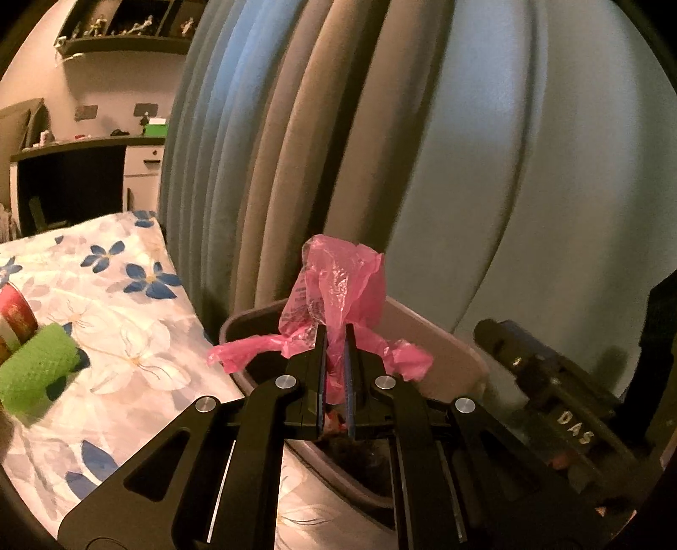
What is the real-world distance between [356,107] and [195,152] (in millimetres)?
556

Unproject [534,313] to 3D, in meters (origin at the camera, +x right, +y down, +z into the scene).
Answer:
(0.220, 0.049, 0.220)

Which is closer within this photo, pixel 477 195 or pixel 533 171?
pixel 533 171

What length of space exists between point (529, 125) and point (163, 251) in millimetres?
550

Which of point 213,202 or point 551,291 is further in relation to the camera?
point 213,202

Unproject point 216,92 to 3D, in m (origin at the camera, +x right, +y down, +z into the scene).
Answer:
(-0.304, -0.449, 0.489)

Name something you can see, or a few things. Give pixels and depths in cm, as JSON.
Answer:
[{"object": "pink plastic bag", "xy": [338, 287], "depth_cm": 12.6}]

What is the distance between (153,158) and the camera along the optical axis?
3.051 ft

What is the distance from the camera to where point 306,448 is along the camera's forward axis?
13.9cm

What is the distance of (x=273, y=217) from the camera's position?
1.028 feet

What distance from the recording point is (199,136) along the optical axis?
581 millimetres

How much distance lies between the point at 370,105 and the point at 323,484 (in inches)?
14.85

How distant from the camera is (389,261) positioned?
350mm

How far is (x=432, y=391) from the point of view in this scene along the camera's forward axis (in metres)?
0.310

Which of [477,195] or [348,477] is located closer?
[348,477]

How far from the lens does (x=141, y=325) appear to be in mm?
222

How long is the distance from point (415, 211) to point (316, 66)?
0.220 m

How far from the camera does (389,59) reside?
231 mm
